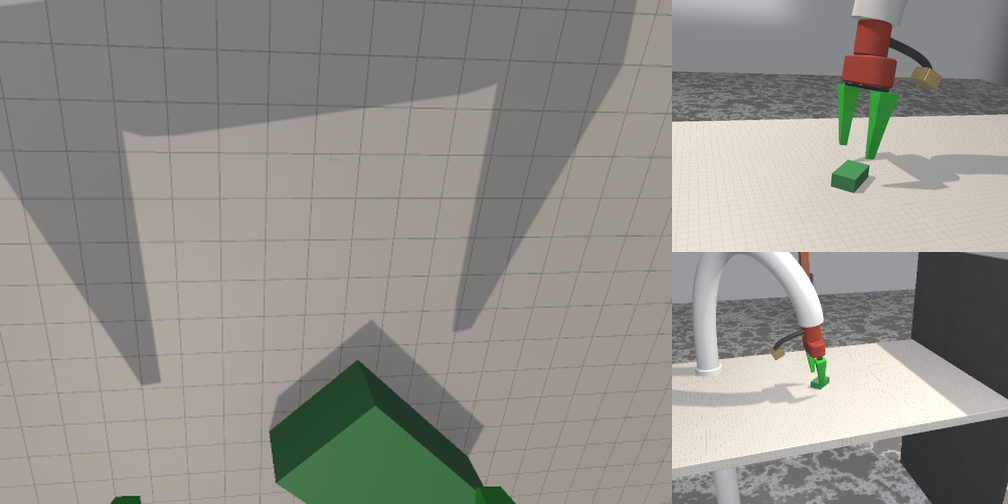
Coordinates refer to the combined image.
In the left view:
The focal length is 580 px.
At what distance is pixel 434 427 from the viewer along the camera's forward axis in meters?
0.19

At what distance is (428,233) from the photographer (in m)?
0.15

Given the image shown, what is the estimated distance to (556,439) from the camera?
0.20 meters

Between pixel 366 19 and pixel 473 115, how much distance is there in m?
0.04

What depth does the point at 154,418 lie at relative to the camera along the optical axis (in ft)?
0.54

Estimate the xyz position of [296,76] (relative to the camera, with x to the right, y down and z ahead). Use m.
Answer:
(-0.009, -0.039, 0.132)

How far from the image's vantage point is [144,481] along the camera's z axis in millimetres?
173

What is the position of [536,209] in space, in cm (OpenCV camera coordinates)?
(5.3, -1.1, 15.9)

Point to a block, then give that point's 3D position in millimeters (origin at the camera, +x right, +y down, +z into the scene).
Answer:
(375, 467), at (11, 60, 160)

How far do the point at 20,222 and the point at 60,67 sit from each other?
0.04 m

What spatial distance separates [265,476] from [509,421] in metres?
0.08

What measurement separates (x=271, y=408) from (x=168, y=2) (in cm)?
11.0

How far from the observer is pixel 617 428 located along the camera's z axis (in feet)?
0.66

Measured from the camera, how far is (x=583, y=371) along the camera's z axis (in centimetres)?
18.7

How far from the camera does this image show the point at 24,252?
0.14m
